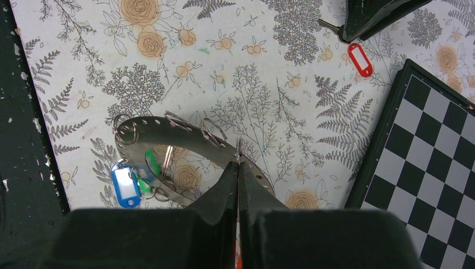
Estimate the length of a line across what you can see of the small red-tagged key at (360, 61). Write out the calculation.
True size ≈ 4.9 cm
Edges: (350, 44), (369, 75)
Size in the image = √((369 − 350)² + (75 − 44)²) = 36 px
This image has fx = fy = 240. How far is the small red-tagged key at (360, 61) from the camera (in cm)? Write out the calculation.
Distance from the camera = focal length × true size ÷ size in the image = 240 × 4.9 ÷ 36 = 32.7 cm
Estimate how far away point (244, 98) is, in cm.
28.0
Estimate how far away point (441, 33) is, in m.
0.357
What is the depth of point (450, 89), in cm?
32.7
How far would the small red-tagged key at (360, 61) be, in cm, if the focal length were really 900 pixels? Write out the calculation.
Distance from the camera = focal length × true size ÷ size in the image = 900 × 4.9 ÷ 36 = 122.5 cm
